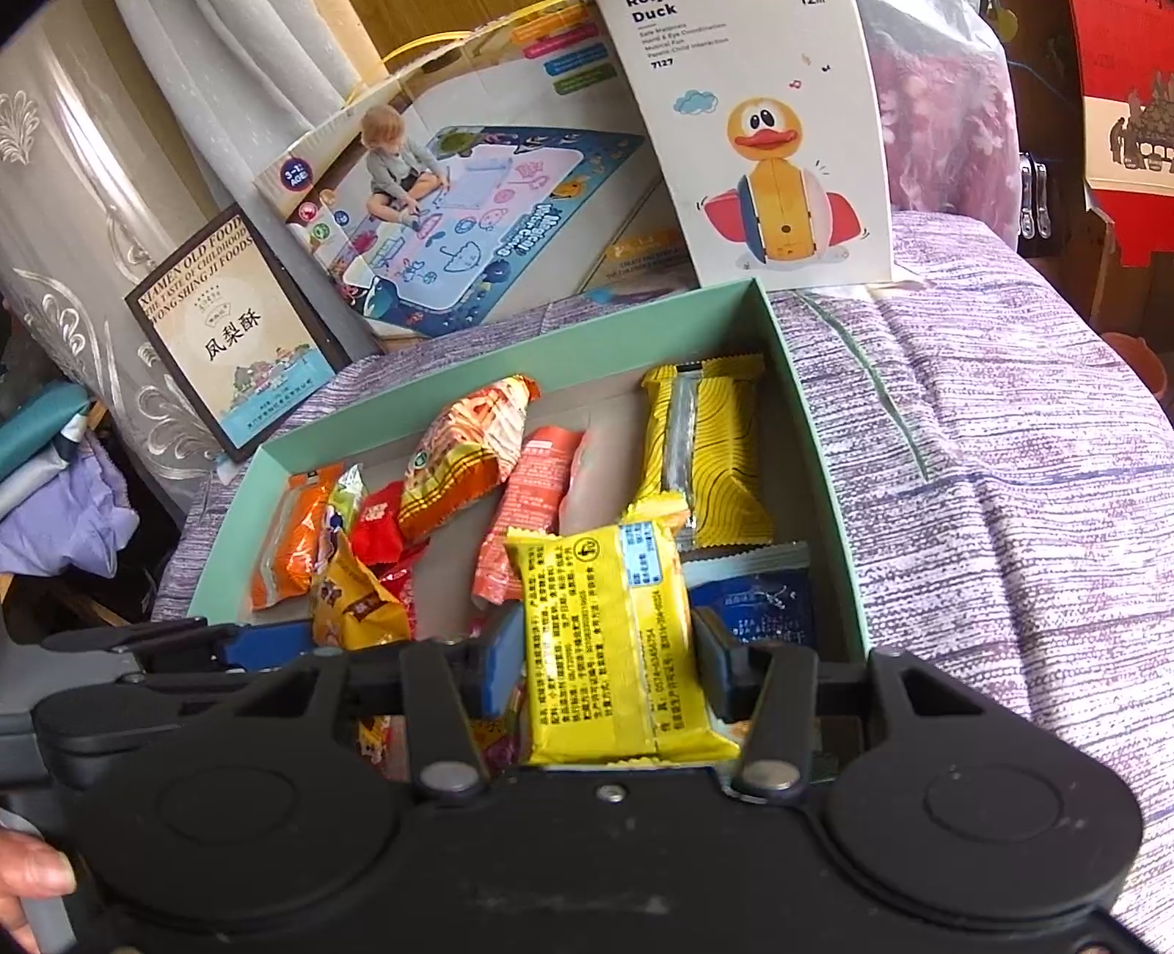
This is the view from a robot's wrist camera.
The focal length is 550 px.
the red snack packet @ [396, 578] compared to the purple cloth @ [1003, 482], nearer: The purple cloth.
